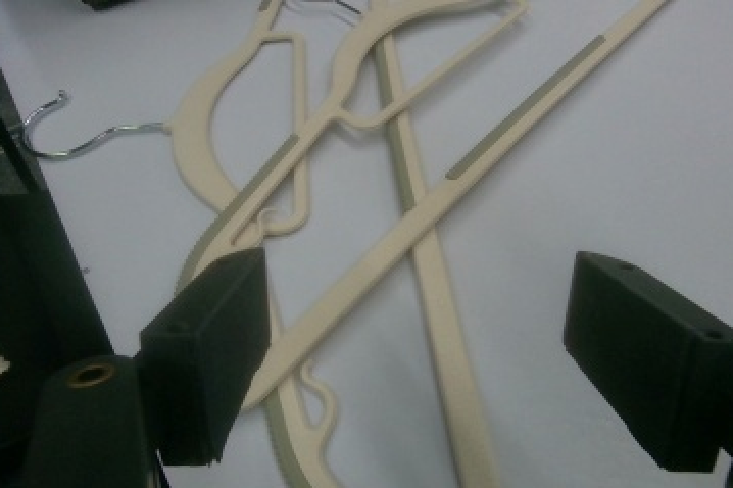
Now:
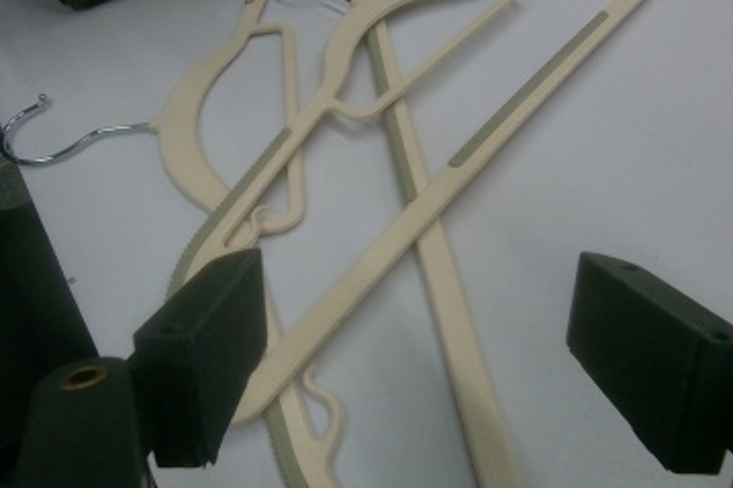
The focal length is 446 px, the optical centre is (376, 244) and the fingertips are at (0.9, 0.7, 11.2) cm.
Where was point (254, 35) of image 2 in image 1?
[266, 42]
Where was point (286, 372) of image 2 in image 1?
[286, 366]
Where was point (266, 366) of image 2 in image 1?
[267, 361]
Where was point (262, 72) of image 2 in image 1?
[273, 78]
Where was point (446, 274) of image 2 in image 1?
[439, 279]
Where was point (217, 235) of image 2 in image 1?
[225, 234]
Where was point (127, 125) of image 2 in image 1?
[142, 124]
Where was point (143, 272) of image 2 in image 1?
[154, 266]
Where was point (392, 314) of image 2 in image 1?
[388, 312]
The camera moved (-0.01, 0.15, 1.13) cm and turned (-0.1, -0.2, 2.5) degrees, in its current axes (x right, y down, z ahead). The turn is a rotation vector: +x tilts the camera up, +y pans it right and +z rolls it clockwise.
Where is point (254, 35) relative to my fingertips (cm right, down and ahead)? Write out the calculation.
Same point in image 1: (266, 42)
Lens distortion: small
Without the rotation = (266, 42) rotated by (0.1, 0.2, -2.5) degrees = (259, 46)
Disparity in y = 46 - 35 = 11 px
Pixels from centre = 46 - 244 = -198 px
Depth = (focal length × move down - pixels from centre × move ahead) / disparity = (446 × 0.15 - (-198) × 1.13) / 11 = (66.9 - (-223.74)) / 11 = 290.64 / 11 = 26.4 cm
Right of the camera ≈ -7.4 cm
Down from the camera ≈ -12.5 cm
From the fingertips = (right, down, depth) - fingertips = (-7.4, -12.5, 26.4) - (0.9, 0.7, 11.2) = (-8.3, -13.2, 15.2) cm
If I closed now, would that point be between the fingertips? no
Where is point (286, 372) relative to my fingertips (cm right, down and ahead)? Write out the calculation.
Same point in image 1: (286, 366)
Lens distortion: small
Without the rotation = (286, 366) rotated by (0.1, 0.2, -2.5) degrees = (293, 369)
Disparity in x = 293 - 286 = 7 px, too small to triangulate
Depth by eye ≈ 15.1 cm
Right of the camera = (x - centre x) × depth / focal length = (286 - 376) × 15.1 / 446 = -3.0 cm
Down from the camera = (y - centre y) × depth / focal length = (372 - 244) × 15.1 / 446 = 4.3 cm
From the fingertips = (right, down, depth) - fingertips = (-3.0, 4.3, 15.1) - (0.9, 0.7, 11.2) = (-3.9, 3.6, 3.9) cm
If I closed now, would that point be between the fingertips? no
